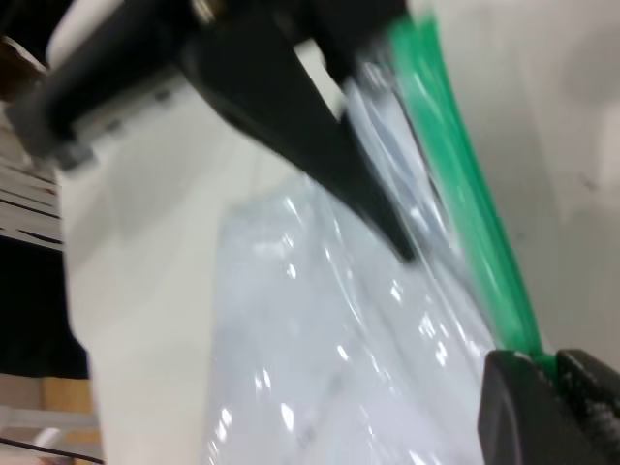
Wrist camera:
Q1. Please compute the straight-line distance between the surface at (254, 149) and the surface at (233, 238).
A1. The distance of the surface at (254, 149) from the surface at (233, 238) is about 5.2 cm.

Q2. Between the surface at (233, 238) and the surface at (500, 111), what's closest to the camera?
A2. Between the surface at (233, 238) and the surface at (500, 111), the one closer to the camera is the surface at (500, 111).

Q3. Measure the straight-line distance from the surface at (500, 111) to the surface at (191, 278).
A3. Taking depth into account, the surface at (500, 111) and the surface at (191, 278) are 19.8 cm apart.

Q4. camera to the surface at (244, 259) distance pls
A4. From the look of it, the surface at (244, 259) is 31.4 cm from the camera.

